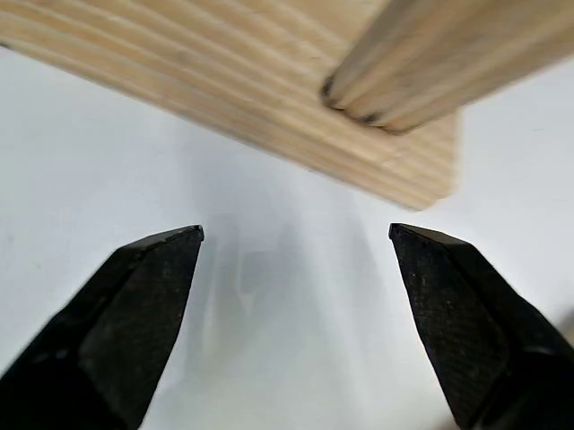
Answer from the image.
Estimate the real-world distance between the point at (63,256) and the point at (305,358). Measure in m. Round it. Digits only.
0.10
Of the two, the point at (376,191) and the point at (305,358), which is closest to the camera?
point at (305,358)
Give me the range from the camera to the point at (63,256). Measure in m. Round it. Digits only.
0.10
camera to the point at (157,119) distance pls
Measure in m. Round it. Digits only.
0.12
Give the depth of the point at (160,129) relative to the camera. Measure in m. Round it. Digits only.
0.12
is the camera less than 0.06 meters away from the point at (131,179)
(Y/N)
N
